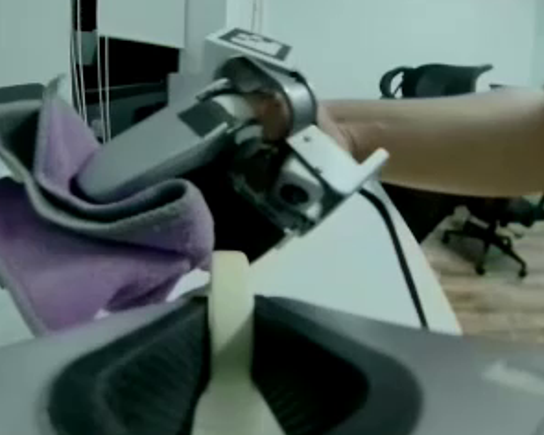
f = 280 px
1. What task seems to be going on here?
Handling or folding a cloth
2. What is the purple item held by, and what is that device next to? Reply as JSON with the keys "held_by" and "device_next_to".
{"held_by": "a grey gripper", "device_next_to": "a person's arm"}
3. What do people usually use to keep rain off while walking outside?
An umbrella
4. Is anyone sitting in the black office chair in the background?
No, it looks empty
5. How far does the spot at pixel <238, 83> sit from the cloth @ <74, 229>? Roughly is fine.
128 millimeters
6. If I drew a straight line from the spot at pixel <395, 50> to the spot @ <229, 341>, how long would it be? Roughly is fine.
2920 millimeters
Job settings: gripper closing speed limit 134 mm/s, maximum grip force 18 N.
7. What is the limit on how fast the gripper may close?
The gripper closing speed limit is 134 mm/s.
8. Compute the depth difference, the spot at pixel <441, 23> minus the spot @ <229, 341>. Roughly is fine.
2011 millimeters
